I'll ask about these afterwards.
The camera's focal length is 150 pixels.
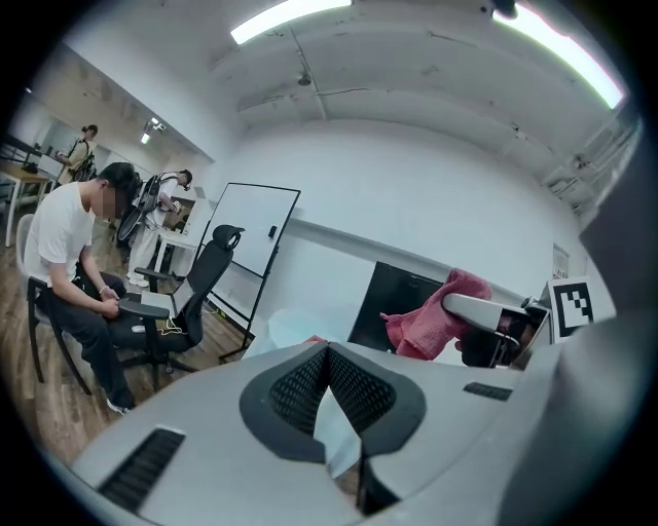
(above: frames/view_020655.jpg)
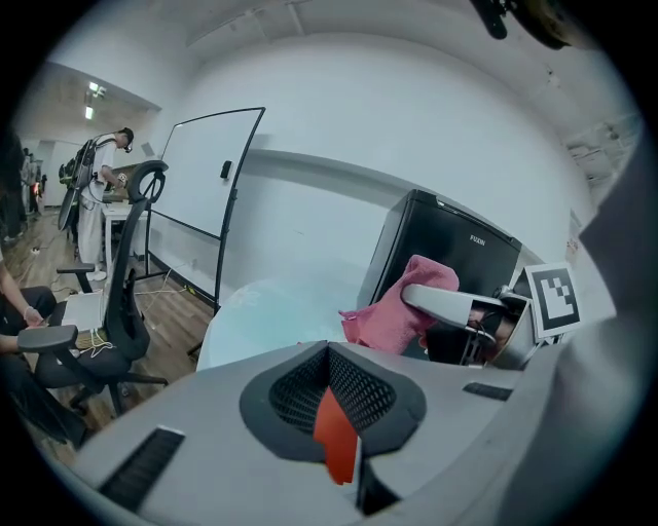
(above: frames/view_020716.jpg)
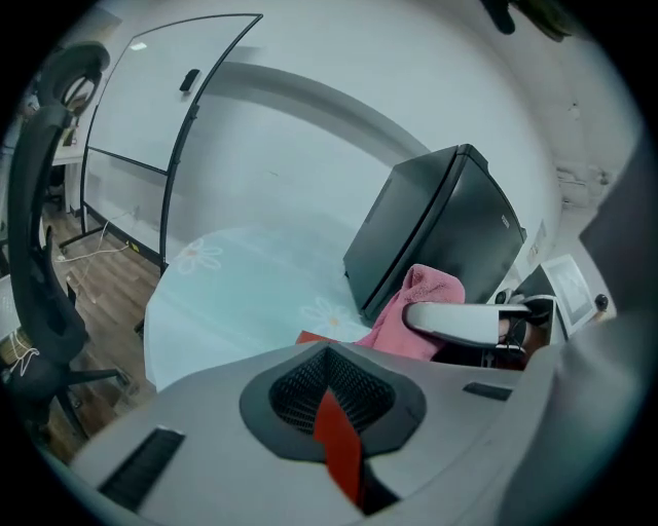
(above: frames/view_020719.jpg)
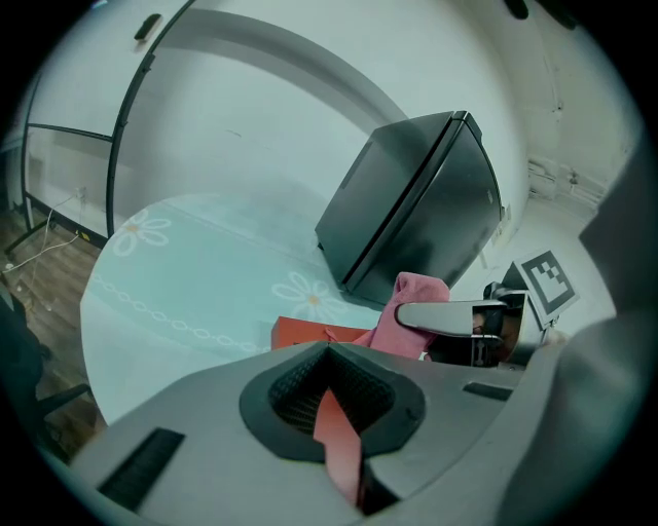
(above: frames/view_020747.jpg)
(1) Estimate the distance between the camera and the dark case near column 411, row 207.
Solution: 0.25 m
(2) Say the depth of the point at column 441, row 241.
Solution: 0.30 m
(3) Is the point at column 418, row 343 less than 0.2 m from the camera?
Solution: yep
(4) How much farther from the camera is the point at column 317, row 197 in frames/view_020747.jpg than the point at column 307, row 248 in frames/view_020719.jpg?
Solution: 0.12 m
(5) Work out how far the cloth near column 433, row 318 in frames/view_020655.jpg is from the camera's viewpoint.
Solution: 0.17 m
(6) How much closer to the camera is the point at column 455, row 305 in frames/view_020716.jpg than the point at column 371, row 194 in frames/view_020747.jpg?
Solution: 0.23 m
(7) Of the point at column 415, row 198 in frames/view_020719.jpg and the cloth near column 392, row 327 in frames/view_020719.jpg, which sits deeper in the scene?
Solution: the point at column 415, row 198 in frames/view_020719.jpg
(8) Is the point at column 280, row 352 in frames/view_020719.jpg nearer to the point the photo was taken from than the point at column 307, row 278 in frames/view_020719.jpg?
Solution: yep
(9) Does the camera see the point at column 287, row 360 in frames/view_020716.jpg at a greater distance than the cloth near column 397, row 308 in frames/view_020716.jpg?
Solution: nope
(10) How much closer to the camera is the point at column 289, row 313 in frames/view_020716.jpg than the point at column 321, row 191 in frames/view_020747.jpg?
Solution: 0.26 m
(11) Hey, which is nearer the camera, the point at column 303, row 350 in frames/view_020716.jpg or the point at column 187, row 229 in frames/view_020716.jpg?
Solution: the point at column 303, row 350 in frames/view_020716.jpg
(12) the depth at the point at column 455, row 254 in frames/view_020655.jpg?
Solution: 1.06 m
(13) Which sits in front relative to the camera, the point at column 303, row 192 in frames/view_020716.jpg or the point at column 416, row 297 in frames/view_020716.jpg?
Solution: the point at column 416, row 297 in frames/view_020716.jpg
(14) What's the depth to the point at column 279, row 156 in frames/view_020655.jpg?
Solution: 1.75 m
